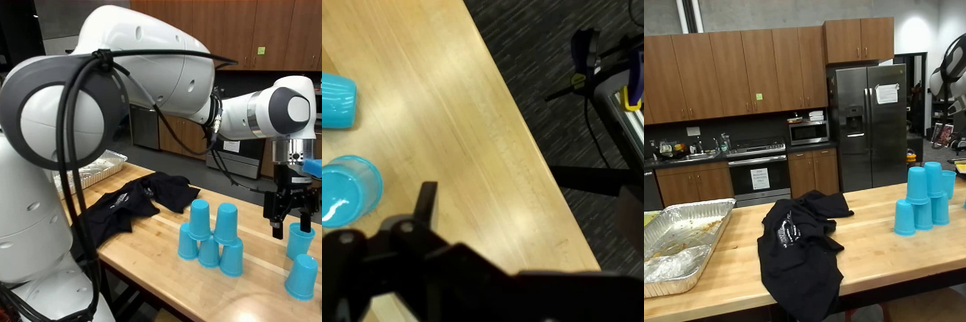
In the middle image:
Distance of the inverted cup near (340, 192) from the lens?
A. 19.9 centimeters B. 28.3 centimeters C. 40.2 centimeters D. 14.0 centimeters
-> B.
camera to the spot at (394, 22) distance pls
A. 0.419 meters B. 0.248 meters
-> A.
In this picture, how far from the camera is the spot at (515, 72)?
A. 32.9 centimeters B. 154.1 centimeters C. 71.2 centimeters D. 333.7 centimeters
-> B.
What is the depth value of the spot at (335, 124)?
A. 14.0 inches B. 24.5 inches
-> A.
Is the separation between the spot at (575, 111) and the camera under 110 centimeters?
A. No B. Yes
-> A.
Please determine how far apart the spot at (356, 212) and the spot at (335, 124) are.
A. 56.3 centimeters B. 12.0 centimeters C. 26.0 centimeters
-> B.
